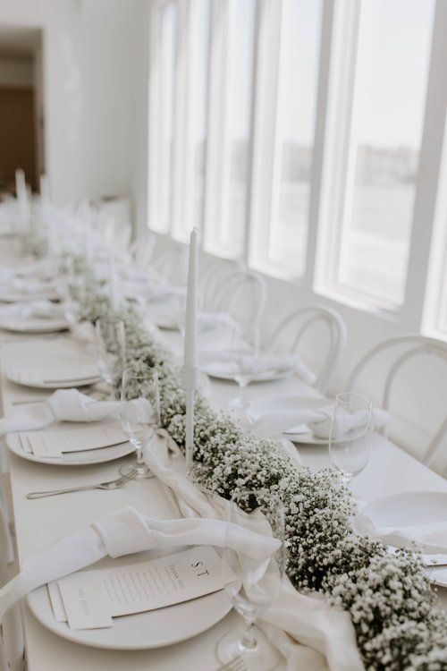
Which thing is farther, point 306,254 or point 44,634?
point 306,254

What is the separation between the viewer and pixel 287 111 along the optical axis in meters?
4.80

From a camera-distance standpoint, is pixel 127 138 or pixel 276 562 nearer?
pixel 276 562

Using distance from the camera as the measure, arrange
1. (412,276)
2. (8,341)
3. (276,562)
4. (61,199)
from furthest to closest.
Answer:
(61,199)
(412,276)
(8,341)
(276,562)

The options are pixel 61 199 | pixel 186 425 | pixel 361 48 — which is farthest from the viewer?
pixel 61 199

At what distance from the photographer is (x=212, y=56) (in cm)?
589

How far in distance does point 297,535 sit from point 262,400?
2.88 ft

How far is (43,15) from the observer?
27.3 ft

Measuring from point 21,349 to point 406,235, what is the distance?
6.69 feet

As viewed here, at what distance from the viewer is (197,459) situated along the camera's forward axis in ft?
4.44

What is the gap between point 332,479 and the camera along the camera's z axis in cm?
128

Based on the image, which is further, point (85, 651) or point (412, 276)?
point (412, 276)

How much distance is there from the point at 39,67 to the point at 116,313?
8.69 m

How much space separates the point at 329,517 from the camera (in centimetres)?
105

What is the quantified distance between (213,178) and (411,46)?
9.79ft

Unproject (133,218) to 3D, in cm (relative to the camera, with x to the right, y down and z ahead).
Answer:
(-119, -155, 898)

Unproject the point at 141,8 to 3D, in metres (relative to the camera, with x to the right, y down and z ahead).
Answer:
(-0.98, -3.92, 8.10)

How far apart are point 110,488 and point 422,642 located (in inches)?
28.6

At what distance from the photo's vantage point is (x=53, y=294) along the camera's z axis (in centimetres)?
330

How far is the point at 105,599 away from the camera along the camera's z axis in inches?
38.4

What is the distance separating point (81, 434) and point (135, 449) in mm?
166

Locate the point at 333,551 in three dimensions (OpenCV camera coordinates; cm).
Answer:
(16, 31, 98)

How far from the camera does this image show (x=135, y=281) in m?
3.93
